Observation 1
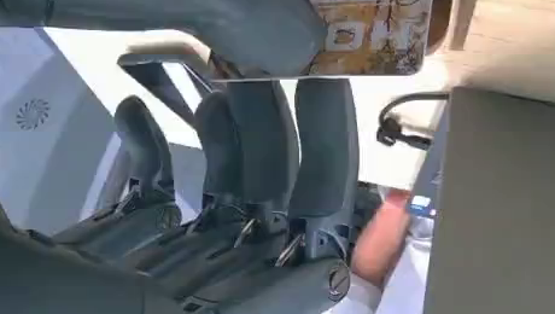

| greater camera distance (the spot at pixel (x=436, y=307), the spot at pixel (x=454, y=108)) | the spot at pixel (x=454, y=108) |
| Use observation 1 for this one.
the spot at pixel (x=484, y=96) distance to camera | 36.5 cm |
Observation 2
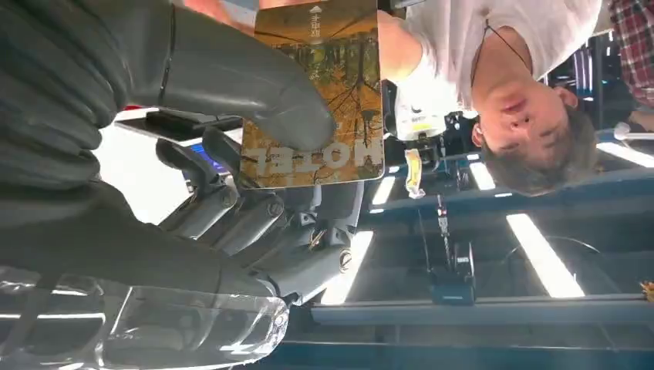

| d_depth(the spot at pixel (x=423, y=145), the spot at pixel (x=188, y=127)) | 89.8 cm |
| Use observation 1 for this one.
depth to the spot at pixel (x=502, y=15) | 29.8 cm |
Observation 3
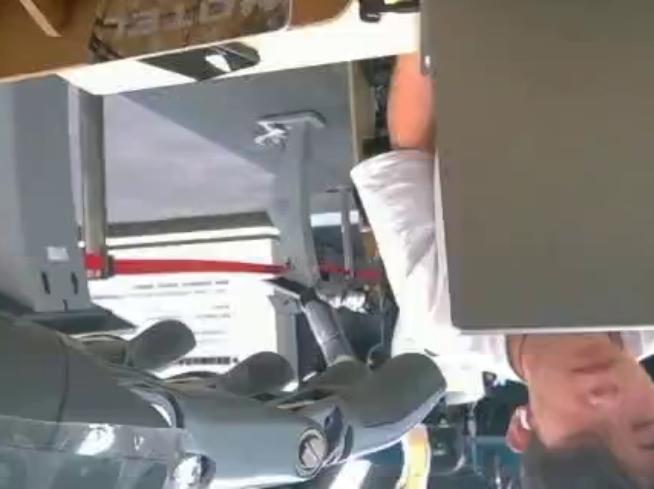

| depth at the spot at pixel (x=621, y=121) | 35.3 cm |
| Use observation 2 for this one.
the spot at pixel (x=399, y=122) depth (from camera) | 196.2 cm |
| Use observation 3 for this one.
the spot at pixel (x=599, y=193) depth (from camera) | 34.0 cm |
